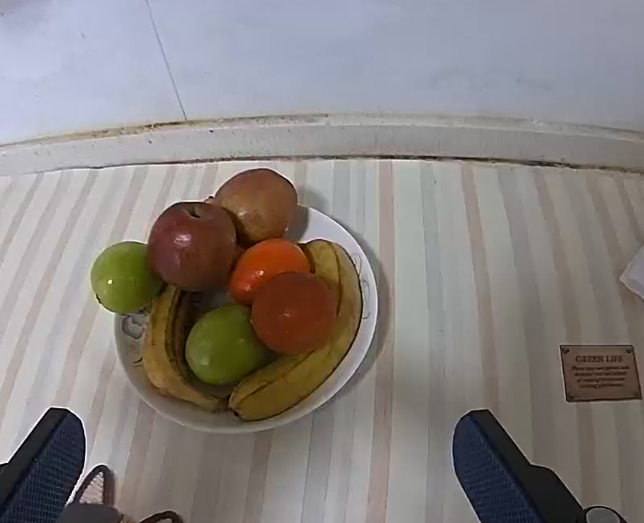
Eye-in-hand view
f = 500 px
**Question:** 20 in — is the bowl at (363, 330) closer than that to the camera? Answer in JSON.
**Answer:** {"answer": true}

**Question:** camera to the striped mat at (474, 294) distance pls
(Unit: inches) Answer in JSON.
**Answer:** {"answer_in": 16.1}

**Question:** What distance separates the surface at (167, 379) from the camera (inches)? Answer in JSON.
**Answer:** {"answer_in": 13.3}

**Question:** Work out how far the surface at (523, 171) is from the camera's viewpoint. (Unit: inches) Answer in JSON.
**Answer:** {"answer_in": 19.1}

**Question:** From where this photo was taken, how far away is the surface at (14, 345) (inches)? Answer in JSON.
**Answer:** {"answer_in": 15.8}

